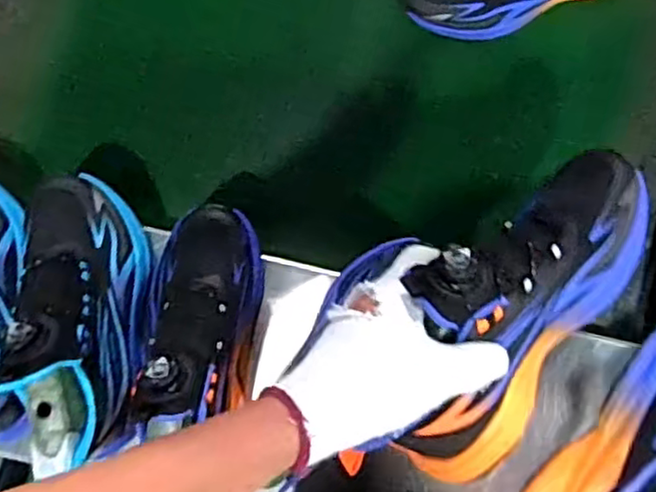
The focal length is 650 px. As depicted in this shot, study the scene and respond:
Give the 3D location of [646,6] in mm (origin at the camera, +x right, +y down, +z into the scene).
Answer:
(337, -253, 611)

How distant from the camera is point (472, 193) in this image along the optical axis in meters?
0.654

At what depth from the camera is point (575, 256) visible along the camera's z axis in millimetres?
430

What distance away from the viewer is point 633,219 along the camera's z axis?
17.51 inches

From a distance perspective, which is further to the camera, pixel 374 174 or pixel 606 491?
pixel 374 174

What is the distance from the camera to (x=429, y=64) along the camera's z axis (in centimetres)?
65.7

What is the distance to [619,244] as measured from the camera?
44.4 centimetres

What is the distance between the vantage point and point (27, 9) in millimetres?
717

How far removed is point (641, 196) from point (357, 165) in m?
0.313

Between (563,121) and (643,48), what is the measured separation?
117 millimetres

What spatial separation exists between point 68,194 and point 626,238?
496 mm

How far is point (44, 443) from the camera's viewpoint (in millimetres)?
587

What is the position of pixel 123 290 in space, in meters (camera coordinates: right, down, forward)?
(-0.178, 0.035, 0.647)

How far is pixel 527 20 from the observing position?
61.8 cm

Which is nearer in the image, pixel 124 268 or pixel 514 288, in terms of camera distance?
pixel 514 288

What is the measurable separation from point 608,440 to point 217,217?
1.243ft

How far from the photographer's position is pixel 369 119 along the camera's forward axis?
681 mm

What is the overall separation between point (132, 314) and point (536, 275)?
0.396 m

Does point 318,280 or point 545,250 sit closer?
point 545,250

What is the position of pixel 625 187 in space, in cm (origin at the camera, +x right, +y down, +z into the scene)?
(21.9, -4.2, 44.5)

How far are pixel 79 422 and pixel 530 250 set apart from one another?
394 millimetres
